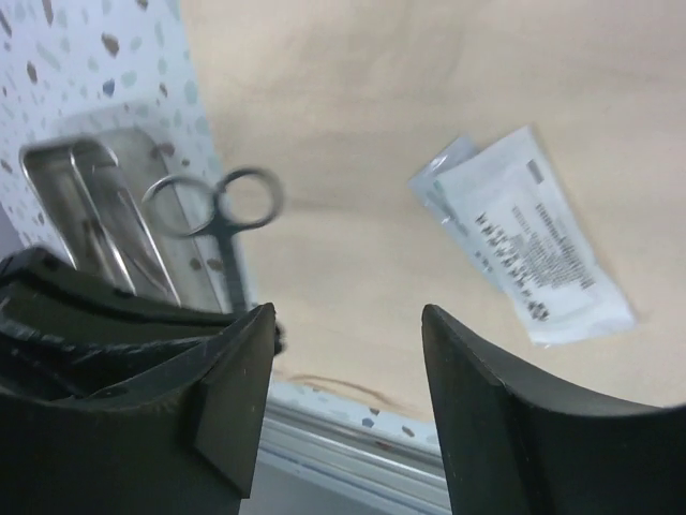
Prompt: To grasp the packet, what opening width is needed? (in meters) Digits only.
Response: 0.054

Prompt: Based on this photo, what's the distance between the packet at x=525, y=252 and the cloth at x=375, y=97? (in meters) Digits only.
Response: 0.127

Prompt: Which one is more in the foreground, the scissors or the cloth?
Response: cloth

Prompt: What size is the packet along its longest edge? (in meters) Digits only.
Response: 0.127

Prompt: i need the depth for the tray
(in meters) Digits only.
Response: 0.406

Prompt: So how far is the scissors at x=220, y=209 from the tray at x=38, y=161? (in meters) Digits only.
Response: 0.204

